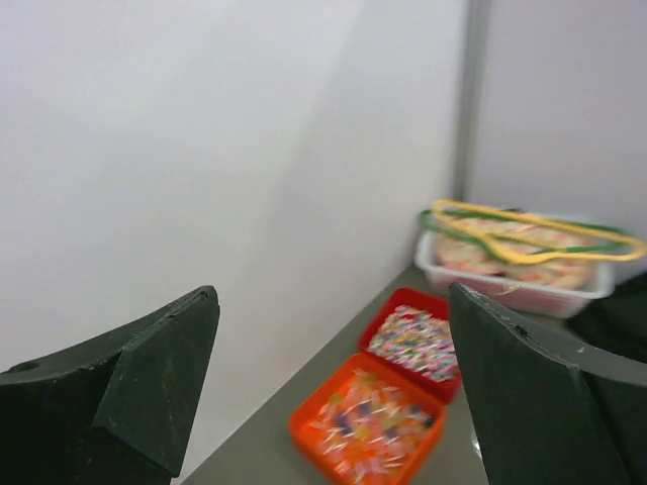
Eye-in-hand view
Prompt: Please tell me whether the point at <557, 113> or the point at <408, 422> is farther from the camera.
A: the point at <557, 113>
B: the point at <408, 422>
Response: A: the point at <557, 113>

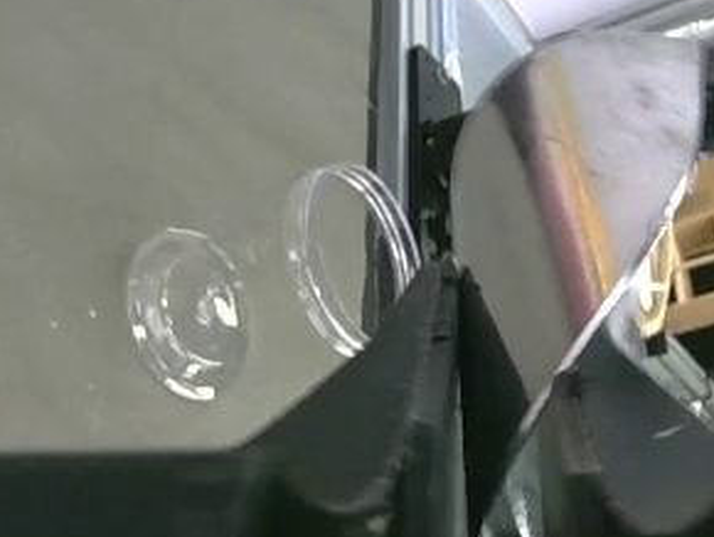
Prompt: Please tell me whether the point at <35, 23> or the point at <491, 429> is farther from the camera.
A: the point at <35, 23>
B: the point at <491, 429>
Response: A: the point at <35, 23>

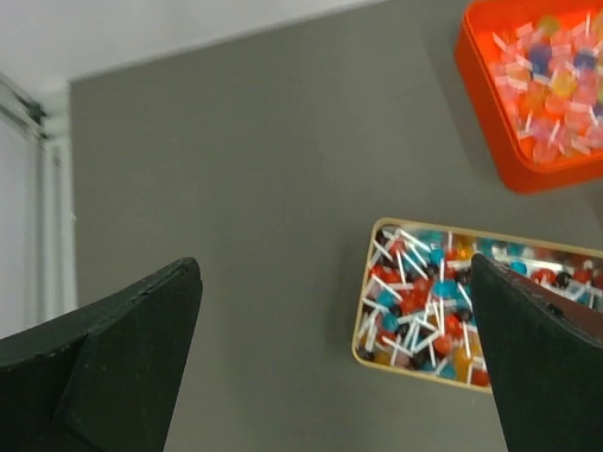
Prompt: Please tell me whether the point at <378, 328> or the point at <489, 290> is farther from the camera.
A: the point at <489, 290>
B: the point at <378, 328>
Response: B: the point at <378, 328>

